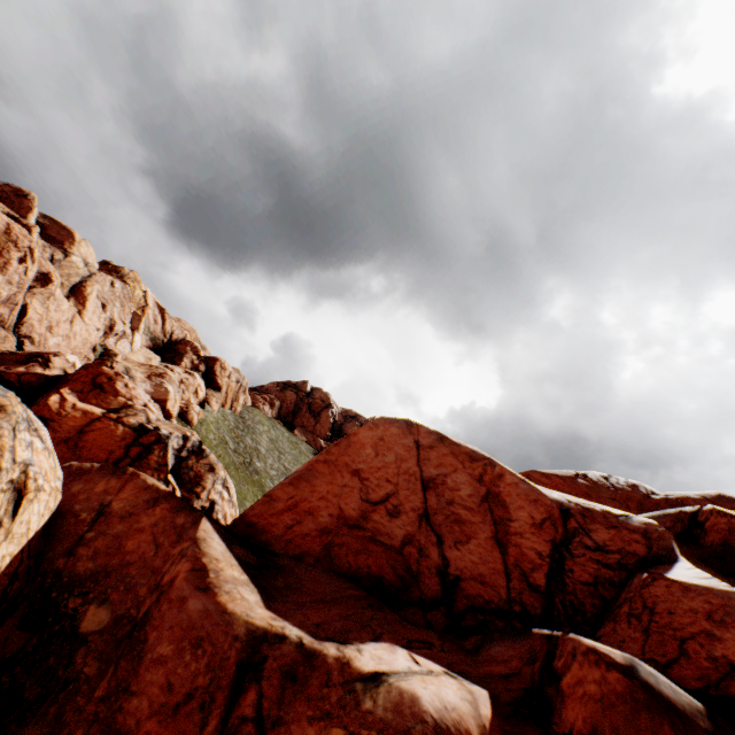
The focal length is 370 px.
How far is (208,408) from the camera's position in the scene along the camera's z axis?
45.0 meters

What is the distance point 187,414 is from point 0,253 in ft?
72.2

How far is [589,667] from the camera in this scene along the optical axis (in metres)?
9.04

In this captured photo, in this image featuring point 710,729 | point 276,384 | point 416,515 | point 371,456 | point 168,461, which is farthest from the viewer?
point 276,384

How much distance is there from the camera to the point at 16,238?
66.0 feet

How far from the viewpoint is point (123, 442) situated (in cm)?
1720

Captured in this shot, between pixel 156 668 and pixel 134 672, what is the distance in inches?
24.6

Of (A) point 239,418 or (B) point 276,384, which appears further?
(B) point 276,384

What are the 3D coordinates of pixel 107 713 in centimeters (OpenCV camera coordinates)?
(-583, 776, 823)

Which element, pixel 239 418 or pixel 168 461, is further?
pixel 239 418

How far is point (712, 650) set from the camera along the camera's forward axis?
1062 cm

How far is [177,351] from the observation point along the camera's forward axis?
45.9m

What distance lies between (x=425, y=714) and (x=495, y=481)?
537 inches

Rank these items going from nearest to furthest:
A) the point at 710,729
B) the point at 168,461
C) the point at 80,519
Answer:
the point at 710,729 < the point at 80,519 < the point at 168,461

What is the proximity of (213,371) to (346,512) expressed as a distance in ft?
117

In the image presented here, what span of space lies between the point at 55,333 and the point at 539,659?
29434 mm

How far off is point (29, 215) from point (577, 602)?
36590mm

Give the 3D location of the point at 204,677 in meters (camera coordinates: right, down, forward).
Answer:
(-3.69, 7.03, 8.34)

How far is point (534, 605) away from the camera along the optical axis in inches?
623

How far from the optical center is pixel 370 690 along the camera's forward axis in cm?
797

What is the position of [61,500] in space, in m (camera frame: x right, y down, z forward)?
(-11.01, 4.77, 13.22)

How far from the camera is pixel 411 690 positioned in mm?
7961

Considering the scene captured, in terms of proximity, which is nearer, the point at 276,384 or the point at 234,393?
the point at 234,393
